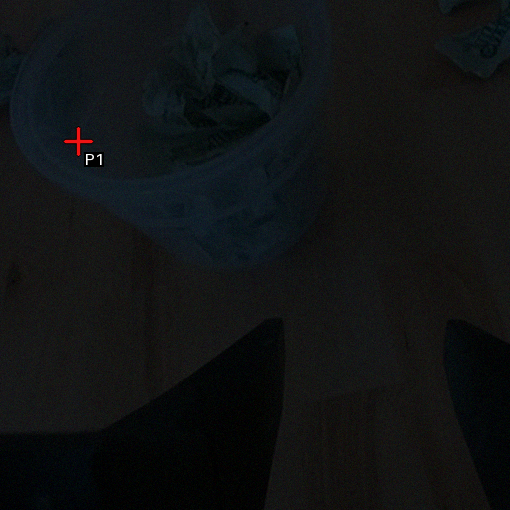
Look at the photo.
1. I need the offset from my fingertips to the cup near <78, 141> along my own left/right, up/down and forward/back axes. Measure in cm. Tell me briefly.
Should be 9.5 cm left, 4.0 cm up and 6.5 cm forward.
